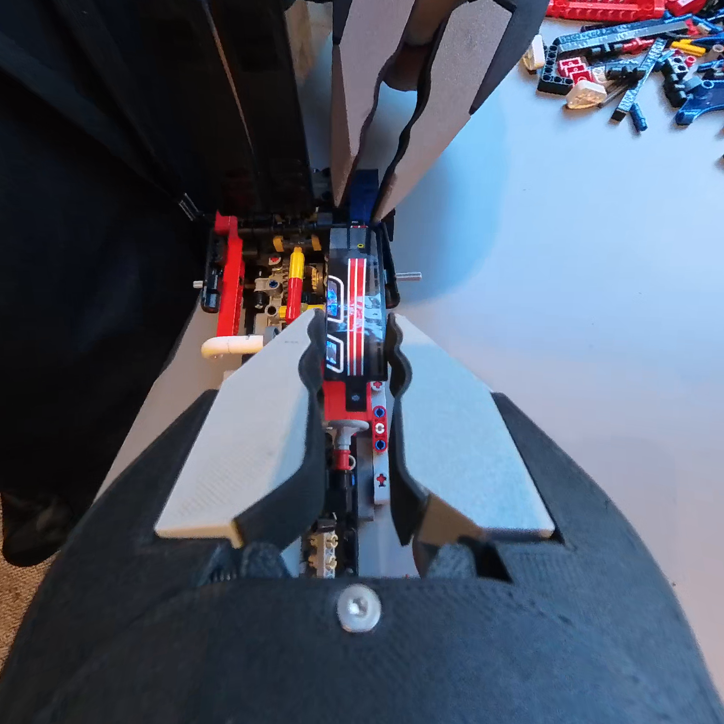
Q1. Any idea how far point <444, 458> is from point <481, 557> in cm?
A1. Straight-line distance, point <444, 458> to point <481, 557>: 1.9 cm.

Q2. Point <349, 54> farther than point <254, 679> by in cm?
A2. Point <349, 54> is more remote from the camera than point <254, 679> by 11.1 cm.

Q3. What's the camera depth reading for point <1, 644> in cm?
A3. The camera is separated from point <1, 644> by 78.1 cm.

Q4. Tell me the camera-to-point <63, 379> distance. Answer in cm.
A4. The depth of point <63, 379> is 18.3 cm.

